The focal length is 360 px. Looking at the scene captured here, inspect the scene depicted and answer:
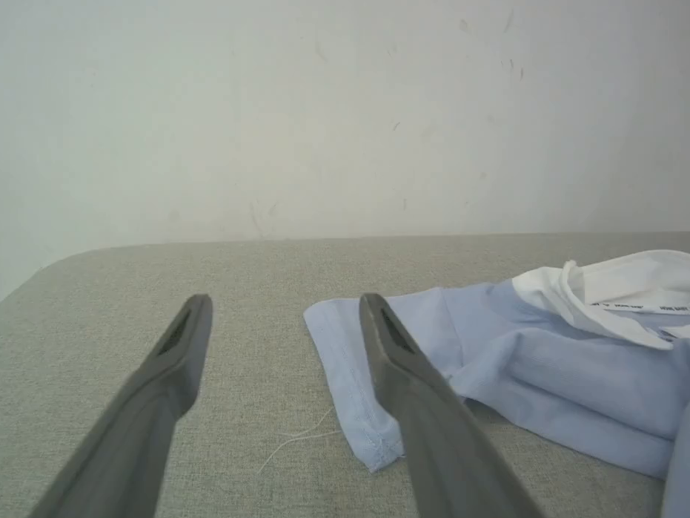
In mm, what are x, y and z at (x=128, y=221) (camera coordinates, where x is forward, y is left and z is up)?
(613, 388, 67)

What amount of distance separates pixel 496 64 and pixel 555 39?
0.09 m

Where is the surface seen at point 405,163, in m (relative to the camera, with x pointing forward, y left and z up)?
(0.617, -0.097, 0.157)

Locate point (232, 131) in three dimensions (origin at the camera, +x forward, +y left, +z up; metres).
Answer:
(0.559, 0.178, 0.201)

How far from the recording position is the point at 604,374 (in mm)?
229

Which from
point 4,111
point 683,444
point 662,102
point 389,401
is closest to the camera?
point 389,401

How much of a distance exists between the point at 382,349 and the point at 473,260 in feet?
1.21

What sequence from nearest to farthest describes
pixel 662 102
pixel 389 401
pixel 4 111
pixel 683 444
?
pixel 389 401
pixel 683 444
pixel 4 111
pixel 662 102

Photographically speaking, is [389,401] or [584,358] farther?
[584,358]

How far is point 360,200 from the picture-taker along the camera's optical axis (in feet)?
2.11

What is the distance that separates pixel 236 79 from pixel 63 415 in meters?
0.48

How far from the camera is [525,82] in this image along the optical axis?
1.883ft

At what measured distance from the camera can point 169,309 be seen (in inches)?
13.02

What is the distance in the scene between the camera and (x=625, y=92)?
1.968 ft

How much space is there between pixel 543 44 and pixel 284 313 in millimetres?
545

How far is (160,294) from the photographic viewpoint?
356 mm

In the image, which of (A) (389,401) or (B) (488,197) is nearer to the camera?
(A) (389,401)

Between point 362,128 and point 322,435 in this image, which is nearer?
point 322,435

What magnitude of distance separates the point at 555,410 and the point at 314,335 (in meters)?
0.17

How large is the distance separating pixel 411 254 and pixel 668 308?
0.748ft

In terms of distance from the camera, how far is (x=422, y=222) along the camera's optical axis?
67.6 cm

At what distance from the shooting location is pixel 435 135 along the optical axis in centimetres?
60.0

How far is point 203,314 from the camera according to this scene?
9.1 centimetres
